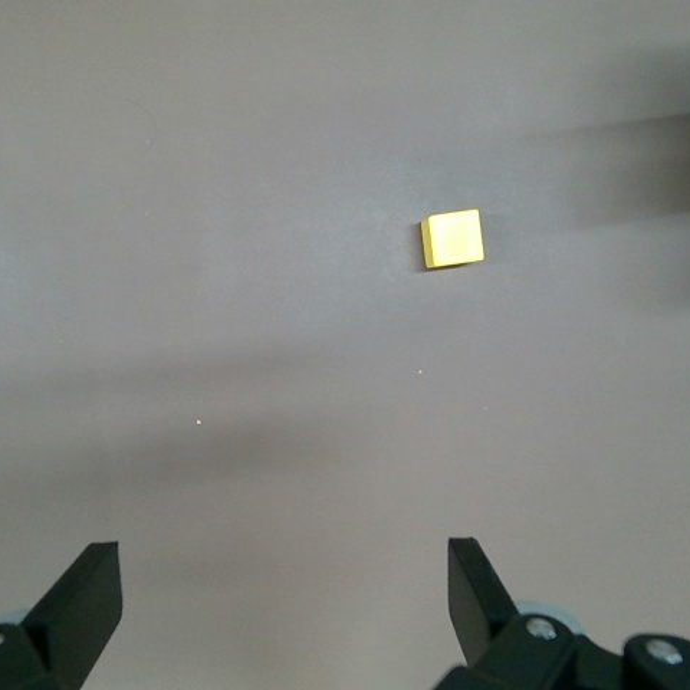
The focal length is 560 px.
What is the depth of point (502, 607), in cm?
11.5
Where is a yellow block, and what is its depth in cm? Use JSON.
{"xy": [453, 240], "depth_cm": 53.7}
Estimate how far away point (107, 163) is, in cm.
57.4
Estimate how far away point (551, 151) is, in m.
0.570
